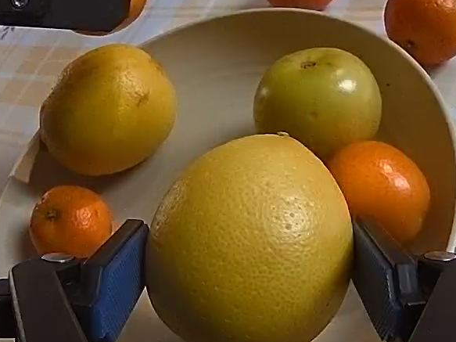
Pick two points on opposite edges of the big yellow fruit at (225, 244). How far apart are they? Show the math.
True size ≈ 4.3 cm
Edges: (148, 240), (351, 252)
Size in the image = √((351 − 148)² + (252 − 240)²) = 203 px
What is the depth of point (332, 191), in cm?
12.7
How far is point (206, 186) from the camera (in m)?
0.119
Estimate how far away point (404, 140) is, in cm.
21.0
